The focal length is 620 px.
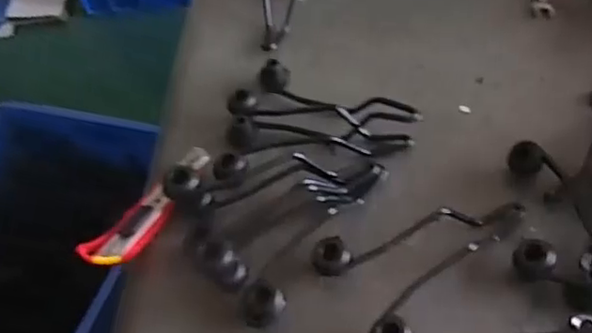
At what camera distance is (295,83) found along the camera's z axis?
697 millimetres

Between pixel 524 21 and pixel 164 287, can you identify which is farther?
pixel 524 21

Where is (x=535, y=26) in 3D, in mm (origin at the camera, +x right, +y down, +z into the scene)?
(289, -169, 727)

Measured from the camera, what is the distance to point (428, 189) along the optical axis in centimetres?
60.2

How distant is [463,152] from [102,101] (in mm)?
1928

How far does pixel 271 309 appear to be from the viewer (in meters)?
0.504

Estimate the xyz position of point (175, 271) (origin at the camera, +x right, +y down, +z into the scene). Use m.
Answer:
(-0.105, 0.093, 0.550)

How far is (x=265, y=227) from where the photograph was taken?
555 millimetres

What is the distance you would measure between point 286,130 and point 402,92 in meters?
0.140

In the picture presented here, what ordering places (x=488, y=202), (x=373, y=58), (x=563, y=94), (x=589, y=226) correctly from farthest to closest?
(x=373, y=58), (x=563, y=94), (x=488, y=202), (x=589, y=226)

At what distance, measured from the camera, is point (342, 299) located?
1.761ft

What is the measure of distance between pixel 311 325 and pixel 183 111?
0.290m

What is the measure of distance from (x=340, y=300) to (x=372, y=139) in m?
0.182

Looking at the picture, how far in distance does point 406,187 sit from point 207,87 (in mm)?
250

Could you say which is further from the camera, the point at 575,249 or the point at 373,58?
the point at 373,58

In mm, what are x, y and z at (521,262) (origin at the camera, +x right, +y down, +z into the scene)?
(194, 82, 512)

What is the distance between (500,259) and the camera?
0.542 metres

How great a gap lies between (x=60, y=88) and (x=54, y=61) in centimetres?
9.5

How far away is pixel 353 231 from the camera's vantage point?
1.859 ft

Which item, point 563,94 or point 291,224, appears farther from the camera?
point 563,94

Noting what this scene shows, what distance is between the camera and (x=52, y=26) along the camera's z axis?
217.6cm

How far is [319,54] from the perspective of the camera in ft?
2.393

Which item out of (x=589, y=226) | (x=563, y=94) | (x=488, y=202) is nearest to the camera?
(x=589, y=226)
